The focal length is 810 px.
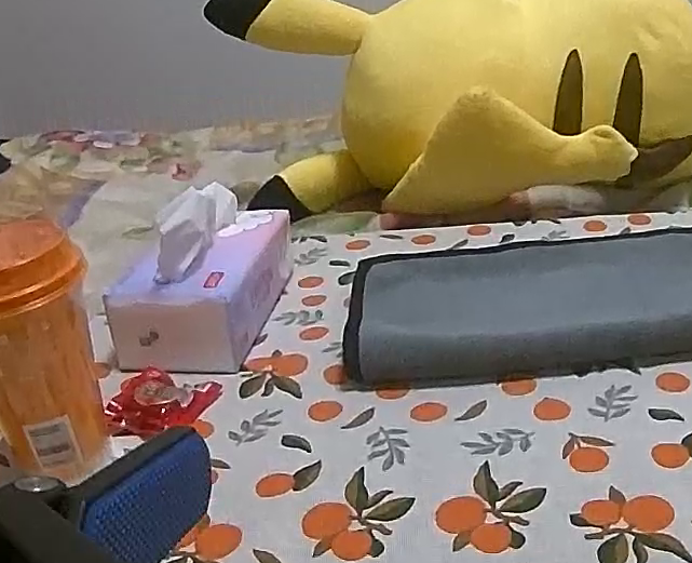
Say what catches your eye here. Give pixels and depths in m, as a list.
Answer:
- red candy wrapper (153, 402): 0.474 m
- orange tumbler (17, 340): 0.374 m
- orange-print cloth (466, 503): 0.382 m
- grey towel (564, 305): 0.519 m
- tissue box (203, 299): 0.507 m
- yellow plush toy (531, 86): 0.741 m

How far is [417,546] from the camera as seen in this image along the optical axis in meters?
0.358

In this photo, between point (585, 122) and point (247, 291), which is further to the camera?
point (585, 122)

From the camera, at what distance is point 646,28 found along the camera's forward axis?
2.341 ft

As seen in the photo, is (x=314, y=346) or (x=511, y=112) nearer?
(x=314, y=346)

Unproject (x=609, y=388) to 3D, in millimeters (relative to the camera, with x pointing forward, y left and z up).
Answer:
(452, -153, -64)

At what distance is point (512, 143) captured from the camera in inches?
27.00

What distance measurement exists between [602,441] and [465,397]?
0.090m

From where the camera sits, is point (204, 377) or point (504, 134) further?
point (504, 134)

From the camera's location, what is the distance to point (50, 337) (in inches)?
15.12

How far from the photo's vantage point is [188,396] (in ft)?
1.593

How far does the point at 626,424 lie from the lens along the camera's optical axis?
0.418 meters

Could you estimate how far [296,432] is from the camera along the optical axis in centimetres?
45.5

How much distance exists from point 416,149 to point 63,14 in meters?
1.444

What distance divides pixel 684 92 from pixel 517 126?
7.45 inches

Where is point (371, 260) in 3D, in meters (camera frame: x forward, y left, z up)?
(0.636, -0.020, 0.016)

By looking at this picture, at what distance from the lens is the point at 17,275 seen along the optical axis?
36.7cm

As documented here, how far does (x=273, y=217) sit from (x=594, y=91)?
1.110 ft
